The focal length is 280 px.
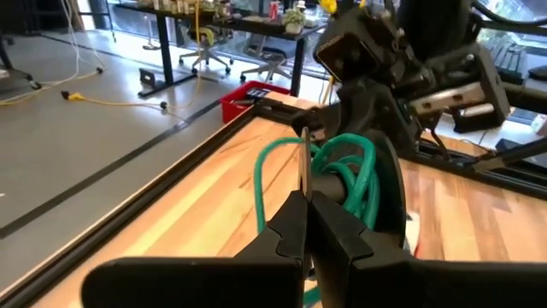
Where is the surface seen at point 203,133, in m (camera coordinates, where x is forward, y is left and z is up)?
(2.296, 0.600, 0.189)

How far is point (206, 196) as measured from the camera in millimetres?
472

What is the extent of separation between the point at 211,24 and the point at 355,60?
220.4 cm

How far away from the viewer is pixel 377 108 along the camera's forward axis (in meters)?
0.210

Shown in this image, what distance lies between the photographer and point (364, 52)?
8.80 inches

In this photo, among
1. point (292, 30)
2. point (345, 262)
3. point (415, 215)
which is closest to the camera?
point (345, 262)

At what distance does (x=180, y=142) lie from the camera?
2158 mm

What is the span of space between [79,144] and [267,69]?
2105 millimetres

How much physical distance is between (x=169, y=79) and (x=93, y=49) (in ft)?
5.438

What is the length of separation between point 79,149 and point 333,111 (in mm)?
2234

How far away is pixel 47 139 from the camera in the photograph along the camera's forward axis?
6.570 ft

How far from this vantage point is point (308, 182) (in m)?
0.100

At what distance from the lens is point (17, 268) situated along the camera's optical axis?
1181 millimetres

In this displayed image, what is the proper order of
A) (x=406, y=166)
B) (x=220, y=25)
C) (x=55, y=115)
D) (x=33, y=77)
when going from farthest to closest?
(x=33, y=77), (x=55, y=115), (x=220, y=25), (x=406, y=166)

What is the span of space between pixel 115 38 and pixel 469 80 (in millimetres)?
5133

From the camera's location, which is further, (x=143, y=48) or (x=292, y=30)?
(x=143, y=48)

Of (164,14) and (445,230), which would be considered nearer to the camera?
(445,230)

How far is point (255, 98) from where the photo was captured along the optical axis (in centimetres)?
252.9

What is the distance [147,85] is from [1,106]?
119.2 cm

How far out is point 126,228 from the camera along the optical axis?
39.9 centimetres

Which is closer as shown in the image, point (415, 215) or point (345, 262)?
point (345, 262)

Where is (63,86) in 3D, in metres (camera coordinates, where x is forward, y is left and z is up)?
(2.783, 2.163, 0.711)

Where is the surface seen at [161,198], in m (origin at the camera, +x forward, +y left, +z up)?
(0.457, 0.189, -0.068)
